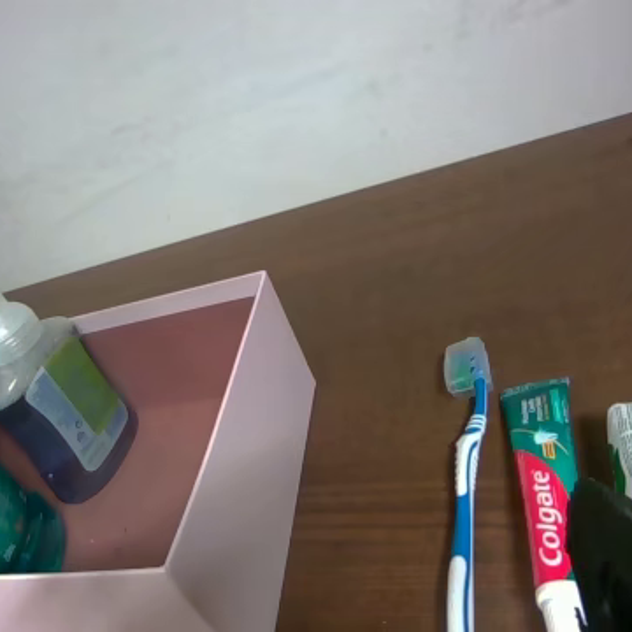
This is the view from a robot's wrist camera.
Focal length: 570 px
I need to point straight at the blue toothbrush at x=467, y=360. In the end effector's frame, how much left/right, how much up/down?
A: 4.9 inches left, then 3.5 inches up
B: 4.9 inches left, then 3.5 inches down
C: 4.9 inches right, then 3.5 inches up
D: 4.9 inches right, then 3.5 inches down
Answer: D: 4.9 inches right, then 3.5 inches down
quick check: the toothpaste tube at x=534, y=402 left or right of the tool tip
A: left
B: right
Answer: B: right
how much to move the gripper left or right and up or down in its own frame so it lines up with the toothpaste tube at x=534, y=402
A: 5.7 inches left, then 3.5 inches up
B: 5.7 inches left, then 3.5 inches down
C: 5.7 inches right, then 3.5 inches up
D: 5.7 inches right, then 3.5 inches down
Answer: D: 5.7 inches right, then 3.5 inches down
